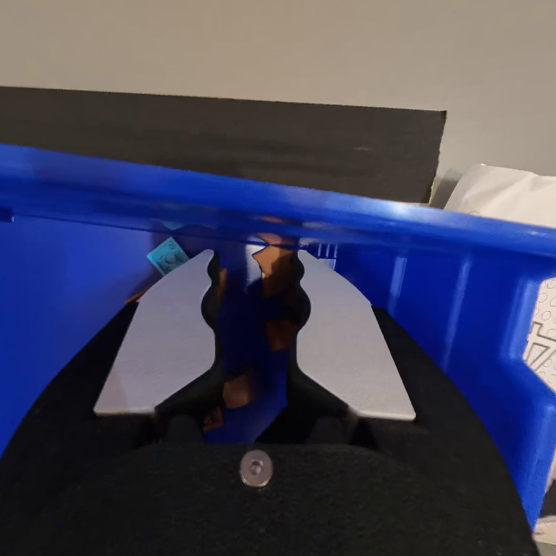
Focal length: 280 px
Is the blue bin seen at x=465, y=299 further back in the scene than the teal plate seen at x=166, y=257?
No.
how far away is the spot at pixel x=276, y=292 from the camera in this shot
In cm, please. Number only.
15.2
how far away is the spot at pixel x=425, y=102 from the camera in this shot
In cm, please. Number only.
15.5
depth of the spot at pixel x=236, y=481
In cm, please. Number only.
4.9
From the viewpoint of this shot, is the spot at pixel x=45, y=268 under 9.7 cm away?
No.
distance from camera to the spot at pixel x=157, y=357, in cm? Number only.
7.3
